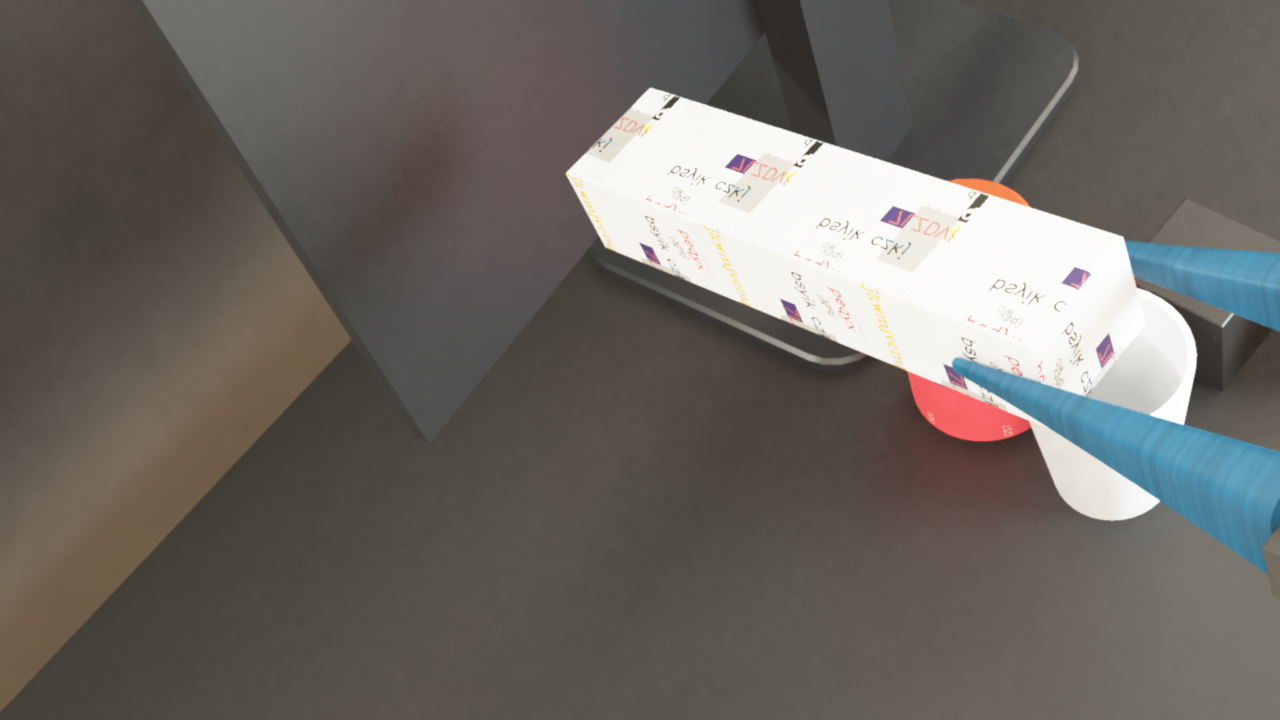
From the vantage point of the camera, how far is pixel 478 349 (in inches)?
29.19

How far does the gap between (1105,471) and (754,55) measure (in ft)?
1.082

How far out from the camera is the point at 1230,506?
44.5 centimetres

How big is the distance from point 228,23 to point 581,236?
0.227 m

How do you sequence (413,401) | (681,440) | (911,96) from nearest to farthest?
(413,401) → (681,440) → (911,96)

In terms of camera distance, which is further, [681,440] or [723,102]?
[723,102]

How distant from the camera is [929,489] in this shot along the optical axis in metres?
0.807

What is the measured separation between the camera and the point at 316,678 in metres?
0.830

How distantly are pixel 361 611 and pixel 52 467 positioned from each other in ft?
0.589

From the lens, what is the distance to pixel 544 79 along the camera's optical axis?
70.9cm

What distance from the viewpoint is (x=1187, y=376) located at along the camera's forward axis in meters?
0.709

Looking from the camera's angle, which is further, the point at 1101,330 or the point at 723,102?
the point at 723,102

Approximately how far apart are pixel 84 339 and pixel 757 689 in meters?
0.361

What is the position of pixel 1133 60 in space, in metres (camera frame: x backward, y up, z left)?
(-0.912, 0.146, -0.241)

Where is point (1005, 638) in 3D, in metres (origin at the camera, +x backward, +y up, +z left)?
(-0.759, -0.113, -0.148)

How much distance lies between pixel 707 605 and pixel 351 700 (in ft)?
0.533

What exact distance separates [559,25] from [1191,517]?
0.333 metres

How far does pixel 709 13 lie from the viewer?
78.0cm

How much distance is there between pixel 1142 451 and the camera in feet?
1.531

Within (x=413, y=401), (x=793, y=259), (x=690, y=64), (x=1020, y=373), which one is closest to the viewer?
(x=1020, y=373)

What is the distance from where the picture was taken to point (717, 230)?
22.41 inches

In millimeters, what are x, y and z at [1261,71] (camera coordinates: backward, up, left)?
(-889, 137, -295)

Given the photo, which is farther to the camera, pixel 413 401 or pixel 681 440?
pixel 681 440
